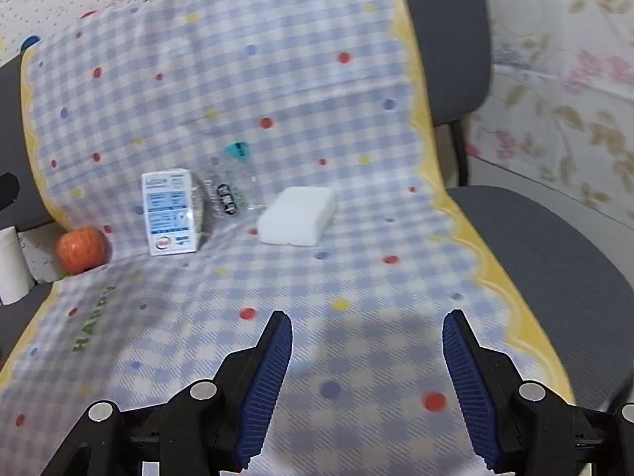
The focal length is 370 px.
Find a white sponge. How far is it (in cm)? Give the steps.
Location: (297, 218)
Edges: (260, 216), (331, 216)
Apparent size = 331 - 260 = 71 px
True size ~ 8.3 cm
Distance = focal length * true size / apparent size = 370 * 8.3 / 71 = 43.3 cm
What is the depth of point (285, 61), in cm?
41.4
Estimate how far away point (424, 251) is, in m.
0.37
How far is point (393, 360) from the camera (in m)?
0.26
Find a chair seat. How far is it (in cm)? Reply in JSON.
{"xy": [585, 306], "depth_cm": 26.7}
